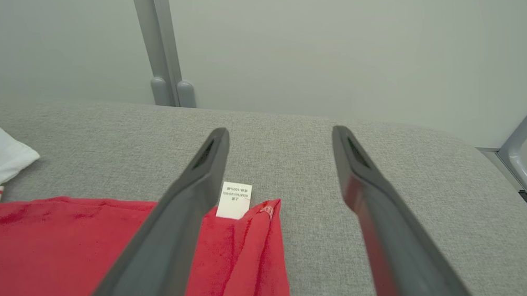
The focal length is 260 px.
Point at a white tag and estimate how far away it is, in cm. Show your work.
Location: (235, 200)
Edge pixels: (231, 218), (236, 183)
Size in pixels = sqrt((236 - 231)^2 + (218 - 183)^2) = 35 px
Real size: about 3.2 cm
Distance from the camera = focal length * real size / size in pixels = 260 * 3.2 / 35 = 23.8 cm
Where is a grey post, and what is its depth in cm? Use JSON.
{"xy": [150, 15], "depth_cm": 56.5}
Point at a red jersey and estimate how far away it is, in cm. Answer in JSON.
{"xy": [66, 245], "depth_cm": 18.7}
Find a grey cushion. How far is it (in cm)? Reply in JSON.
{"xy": [406, 178], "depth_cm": 28.3}
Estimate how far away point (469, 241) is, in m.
0.228
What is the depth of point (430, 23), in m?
0.544
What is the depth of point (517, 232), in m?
0.242
